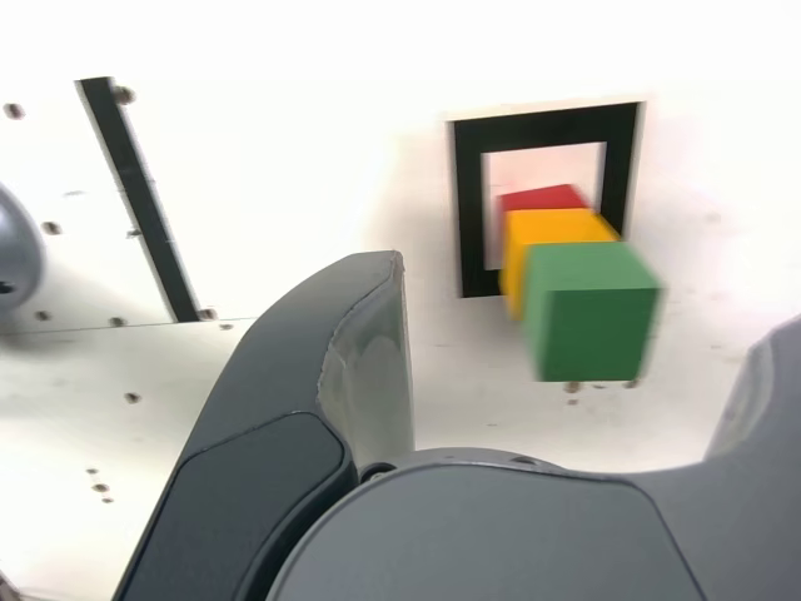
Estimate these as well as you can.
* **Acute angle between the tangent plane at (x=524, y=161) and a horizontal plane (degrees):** 0°
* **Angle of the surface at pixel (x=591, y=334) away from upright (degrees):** 89°
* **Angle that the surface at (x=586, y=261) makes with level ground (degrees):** 88°
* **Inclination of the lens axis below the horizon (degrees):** 60°
